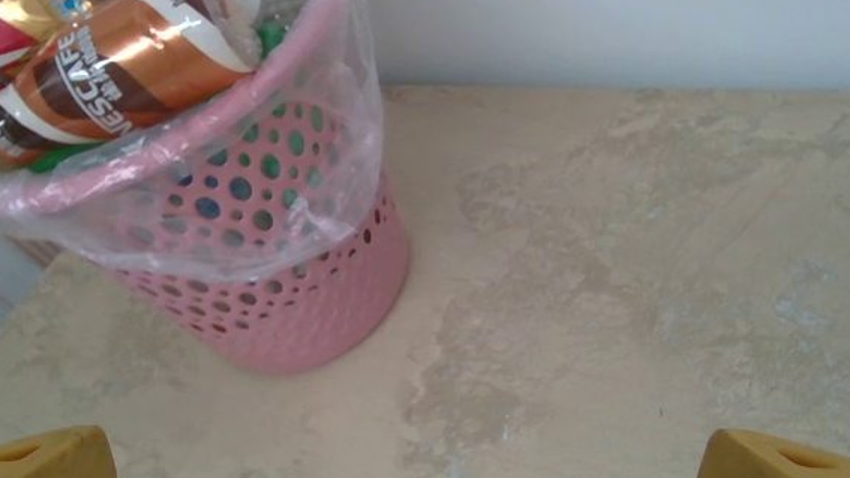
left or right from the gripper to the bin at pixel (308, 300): left
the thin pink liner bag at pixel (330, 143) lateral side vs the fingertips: left
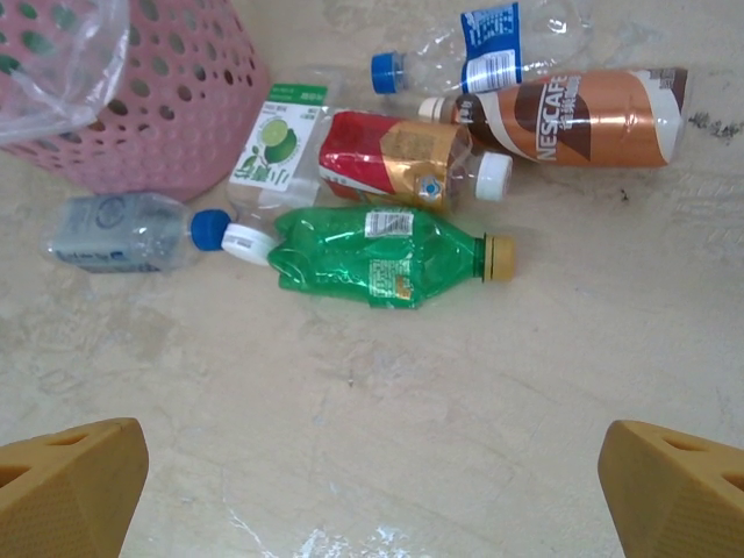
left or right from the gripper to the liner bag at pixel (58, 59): left
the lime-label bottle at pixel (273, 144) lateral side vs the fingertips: left
